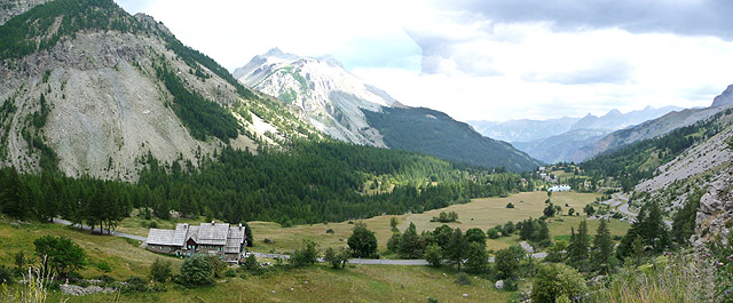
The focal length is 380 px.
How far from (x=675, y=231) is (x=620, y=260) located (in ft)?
42.4

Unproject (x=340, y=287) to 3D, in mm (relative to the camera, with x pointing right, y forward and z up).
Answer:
(-4444, 65750, -23505)

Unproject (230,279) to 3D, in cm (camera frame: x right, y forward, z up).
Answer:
(-2193, 6159, -2072)

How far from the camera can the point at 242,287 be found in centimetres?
5788

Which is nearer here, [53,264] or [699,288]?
[699,288]

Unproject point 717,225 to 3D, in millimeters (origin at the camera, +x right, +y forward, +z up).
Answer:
(35334, 38375, -7493)

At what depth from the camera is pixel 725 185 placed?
144ft

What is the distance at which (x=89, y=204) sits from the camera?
74500 mm

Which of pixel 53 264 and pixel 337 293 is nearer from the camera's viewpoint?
pixel 53 264

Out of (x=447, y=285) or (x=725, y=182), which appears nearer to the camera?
(x=725, y=182)

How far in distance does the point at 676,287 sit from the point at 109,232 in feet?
307

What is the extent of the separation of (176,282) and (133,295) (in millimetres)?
8223

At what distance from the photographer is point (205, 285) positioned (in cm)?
5688

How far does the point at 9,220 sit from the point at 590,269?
10421 centimetres

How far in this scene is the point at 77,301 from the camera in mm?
42031

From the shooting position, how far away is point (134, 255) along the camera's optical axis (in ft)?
219

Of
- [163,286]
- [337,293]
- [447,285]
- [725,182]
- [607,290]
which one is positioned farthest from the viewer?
[447,285]

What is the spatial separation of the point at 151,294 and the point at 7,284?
1428 centimetres

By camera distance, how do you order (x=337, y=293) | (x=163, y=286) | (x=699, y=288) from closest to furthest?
(x=699, y=288), (x=163, y=286), (x=337, y=293)

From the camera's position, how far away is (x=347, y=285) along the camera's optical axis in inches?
2645

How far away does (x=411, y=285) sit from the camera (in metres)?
71.1

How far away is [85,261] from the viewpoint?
51656mm

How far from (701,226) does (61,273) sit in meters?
78.1
